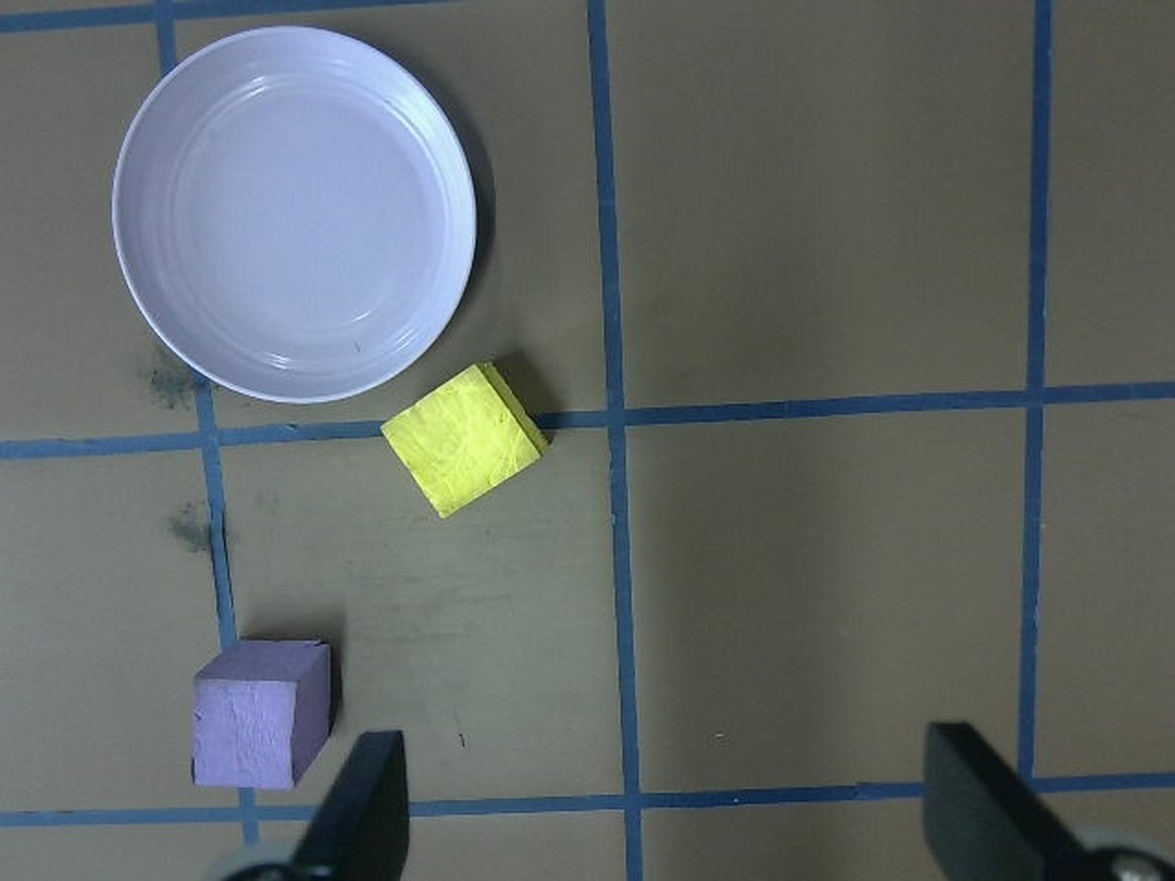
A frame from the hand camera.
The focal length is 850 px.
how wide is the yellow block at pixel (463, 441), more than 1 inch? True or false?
True.
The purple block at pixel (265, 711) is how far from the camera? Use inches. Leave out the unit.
18.1
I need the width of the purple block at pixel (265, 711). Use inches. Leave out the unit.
3.1
